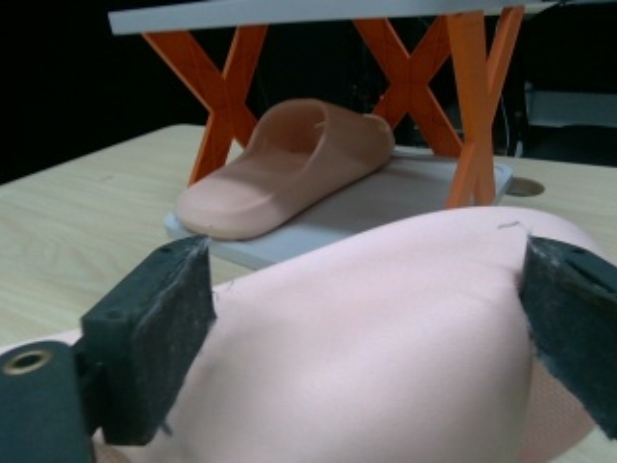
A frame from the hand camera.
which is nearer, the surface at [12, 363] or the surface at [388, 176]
the surface at [12, 363]

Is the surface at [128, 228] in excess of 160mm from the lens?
yes

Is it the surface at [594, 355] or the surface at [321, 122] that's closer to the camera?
the surface at [594, 355]

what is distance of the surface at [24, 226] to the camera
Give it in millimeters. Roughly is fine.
409mm

